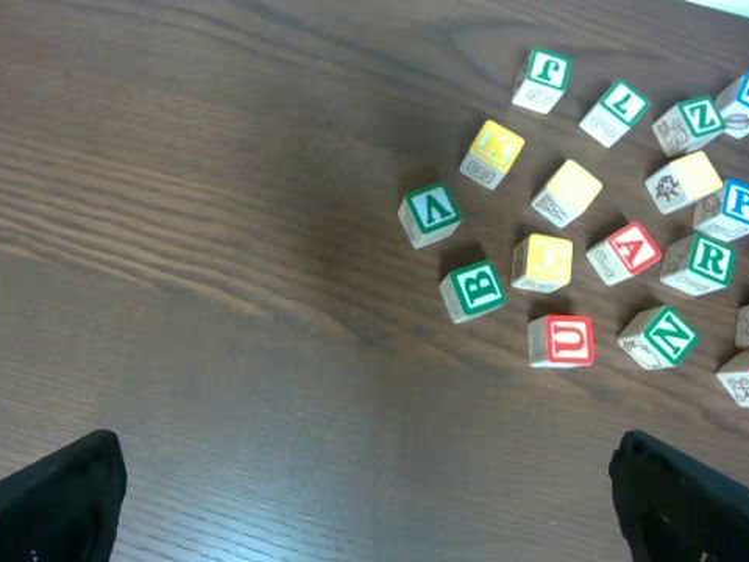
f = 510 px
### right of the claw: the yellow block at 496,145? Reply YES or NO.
YES.

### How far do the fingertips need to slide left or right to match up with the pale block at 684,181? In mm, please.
That's 224 mm right.

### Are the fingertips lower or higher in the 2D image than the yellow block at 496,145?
In the 2D image, the fingertips appear lower than the yellow block at 496,145.

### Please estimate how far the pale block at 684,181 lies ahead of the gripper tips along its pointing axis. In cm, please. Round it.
Still 28 cm.

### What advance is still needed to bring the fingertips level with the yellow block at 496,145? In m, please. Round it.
Roughly 0.28 m ahead of the tips.

